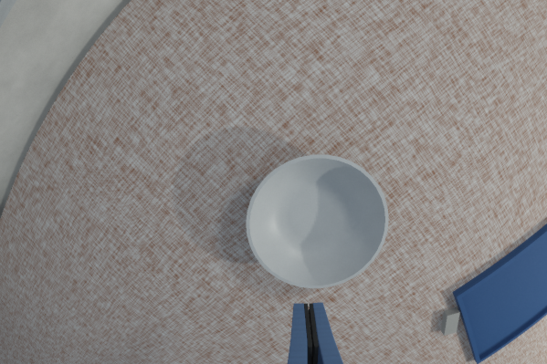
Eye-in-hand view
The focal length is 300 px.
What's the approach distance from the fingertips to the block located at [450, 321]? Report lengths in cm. Along where the gripper points, the separation between its tips and the block located at [450, 321] is 12.7 cm.
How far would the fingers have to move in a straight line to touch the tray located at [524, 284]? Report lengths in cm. Measured at the fingertips, my distance to the tray located at [524, 284] is 34.7 cm.
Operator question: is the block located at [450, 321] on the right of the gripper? Yes.
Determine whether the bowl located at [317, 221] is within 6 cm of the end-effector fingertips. No.
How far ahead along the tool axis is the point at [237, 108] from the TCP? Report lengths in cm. In the pointing direction, the distance still to close between the jaws and the point at [237, 108] is 13.6 cm.
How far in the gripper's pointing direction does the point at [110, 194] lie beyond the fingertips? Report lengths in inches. In the gripper's forward direction, the gap from the tips to the point at [110, 194] measures 5.4 in.
